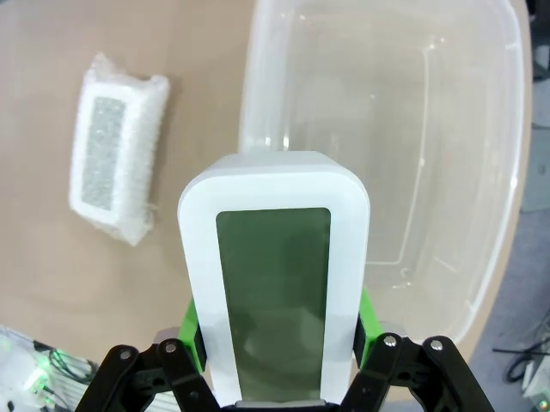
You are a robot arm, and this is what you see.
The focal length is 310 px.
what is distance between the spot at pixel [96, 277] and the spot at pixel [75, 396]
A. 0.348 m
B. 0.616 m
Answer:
B. 0.616 m
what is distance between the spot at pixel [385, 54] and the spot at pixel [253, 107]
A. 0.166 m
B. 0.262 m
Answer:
A. 0.166 m
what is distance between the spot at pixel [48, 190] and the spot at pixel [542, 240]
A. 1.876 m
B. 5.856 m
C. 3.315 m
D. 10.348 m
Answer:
A. 1.876 m
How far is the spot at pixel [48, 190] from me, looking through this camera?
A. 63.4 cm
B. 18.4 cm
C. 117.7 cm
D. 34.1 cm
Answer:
D. 34.1 cm
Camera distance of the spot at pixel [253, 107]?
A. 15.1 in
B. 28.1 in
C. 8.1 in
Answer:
C. 8.1 in
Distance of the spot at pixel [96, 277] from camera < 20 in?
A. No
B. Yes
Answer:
B. Yes
